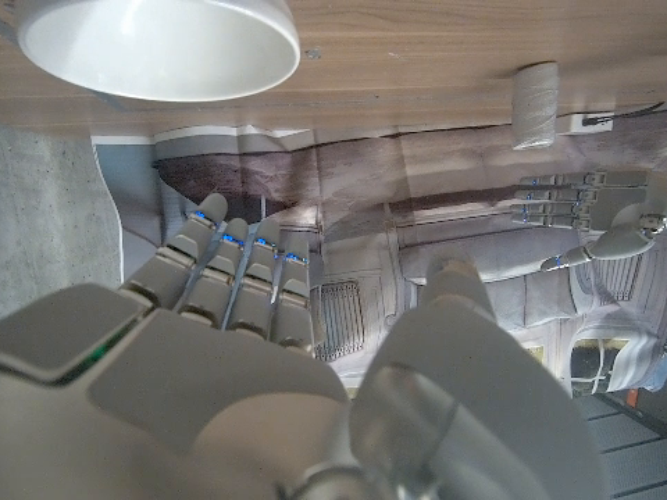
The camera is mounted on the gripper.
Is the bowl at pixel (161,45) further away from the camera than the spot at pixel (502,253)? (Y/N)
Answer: N
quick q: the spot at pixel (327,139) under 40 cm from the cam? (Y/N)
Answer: N
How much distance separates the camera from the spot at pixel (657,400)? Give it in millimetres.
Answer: It's 2015 mm away.
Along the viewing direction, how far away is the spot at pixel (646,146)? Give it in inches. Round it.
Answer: The spot at pixel (646,146) sits about 42 in away.
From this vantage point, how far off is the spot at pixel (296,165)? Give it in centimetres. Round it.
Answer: Somewhere near 82 cm.
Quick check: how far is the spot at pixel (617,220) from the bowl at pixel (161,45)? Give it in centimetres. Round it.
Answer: The distance is about 62 cm.
